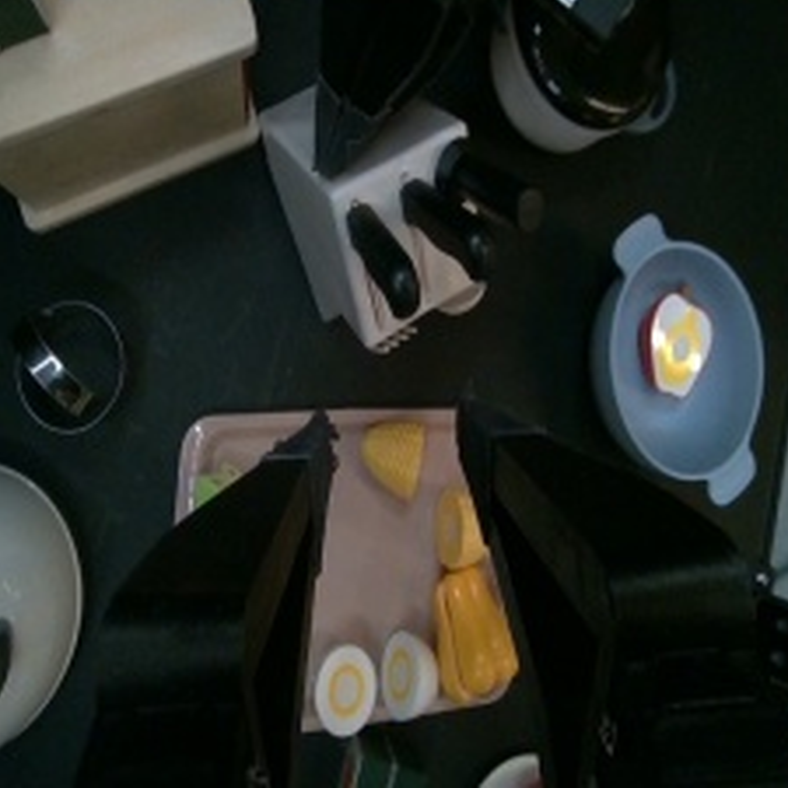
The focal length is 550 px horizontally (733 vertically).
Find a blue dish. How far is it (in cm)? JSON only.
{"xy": [677, 436], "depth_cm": 42.9}
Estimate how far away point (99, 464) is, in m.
0.353
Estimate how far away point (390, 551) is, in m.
0.386
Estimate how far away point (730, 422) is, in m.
0.422
